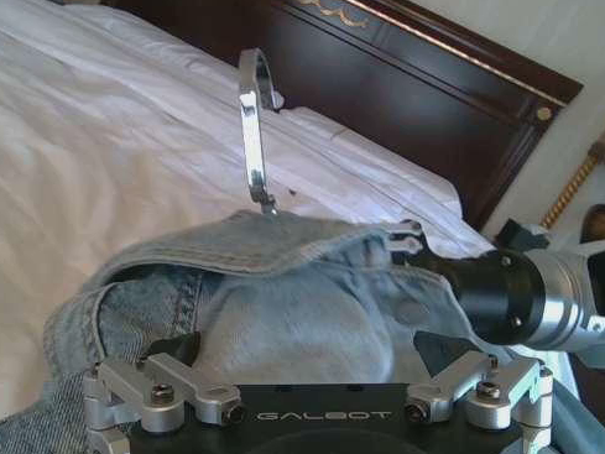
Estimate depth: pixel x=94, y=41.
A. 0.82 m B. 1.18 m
B. 1.18 m
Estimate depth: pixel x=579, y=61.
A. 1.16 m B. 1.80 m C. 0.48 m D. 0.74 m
B. 1.80 m
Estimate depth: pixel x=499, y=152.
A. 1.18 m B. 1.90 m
B. 1.90 m
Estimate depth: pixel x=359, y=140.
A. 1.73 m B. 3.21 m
A. 1.73 m
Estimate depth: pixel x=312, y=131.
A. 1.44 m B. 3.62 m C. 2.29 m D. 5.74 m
A. 1.44 m
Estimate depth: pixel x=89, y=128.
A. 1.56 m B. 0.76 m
B. 0.76 m
